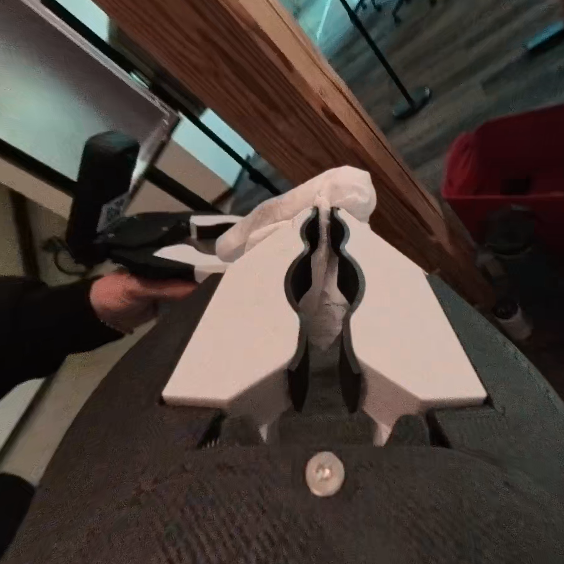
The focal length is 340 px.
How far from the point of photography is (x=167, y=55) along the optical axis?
1.731 ft

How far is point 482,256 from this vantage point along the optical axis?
2.421ft

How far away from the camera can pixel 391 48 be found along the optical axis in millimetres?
2393

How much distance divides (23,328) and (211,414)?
38.0 cm

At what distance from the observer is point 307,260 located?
0.342 feet

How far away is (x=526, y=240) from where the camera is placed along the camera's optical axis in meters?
0.648

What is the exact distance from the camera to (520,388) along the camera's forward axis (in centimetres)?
6.3

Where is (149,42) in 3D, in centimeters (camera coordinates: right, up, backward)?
(-20.4, 38.3, -51.7)

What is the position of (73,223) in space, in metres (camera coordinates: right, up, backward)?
(-0.170, 0.054, -0.304)

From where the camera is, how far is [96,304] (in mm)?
350

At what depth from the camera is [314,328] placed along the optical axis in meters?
0.146

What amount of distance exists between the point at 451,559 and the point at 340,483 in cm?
1.6

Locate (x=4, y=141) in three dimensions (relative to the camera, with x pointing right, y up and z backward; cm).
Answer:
(-28.5, 15.4, -37.8)

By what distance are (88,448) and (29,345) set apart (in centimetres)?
37.2

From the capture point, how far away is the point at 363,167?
2.057 ft
